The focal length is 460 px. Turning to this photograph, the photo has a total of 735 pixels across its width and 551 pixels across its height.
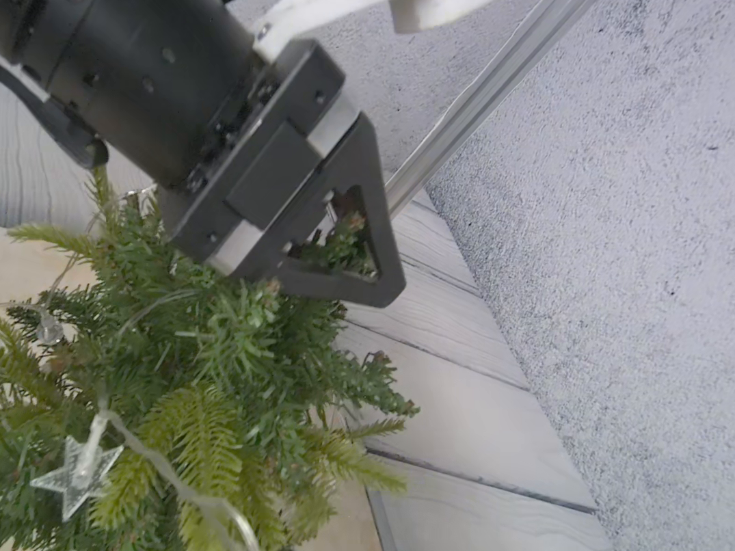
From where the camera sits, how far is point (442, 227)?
67.7 centimetres

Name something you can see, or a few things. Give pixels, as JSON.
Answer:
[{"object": "string light", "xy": [80, 463]}]

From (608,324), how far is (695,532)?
17.9 cm

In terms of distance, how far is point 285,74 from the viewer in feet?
0.437

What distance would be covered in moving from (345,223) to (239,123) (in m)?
0.051

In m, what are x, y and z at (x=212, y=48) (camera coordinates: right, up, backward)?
(-0.046, 0.061, -0.129)

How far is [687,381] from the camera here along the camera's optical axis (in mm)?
472

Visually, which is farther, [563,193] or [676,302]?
[563,193]

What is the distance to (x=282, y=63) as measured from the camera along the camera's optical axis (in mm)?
136

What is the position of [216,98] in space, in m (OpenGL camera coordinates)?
(-0.046, 0.049, -0.133)

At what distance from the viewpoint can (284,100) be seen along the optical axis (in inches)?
5.18

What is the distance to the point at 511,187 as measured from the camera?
1.992 feet

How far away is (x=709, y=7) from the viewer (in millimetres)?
499

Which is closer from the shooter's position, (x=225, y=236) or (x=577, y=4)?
(x=225, y=236)

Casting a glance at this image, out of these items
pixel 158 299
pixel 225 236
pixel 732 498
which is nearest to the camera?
pixel 225 236

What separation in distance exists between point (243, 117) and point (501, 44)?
0.526m

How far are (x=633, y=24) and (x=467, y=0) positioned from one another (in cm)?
48.2

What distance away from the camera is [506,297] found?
0.602m
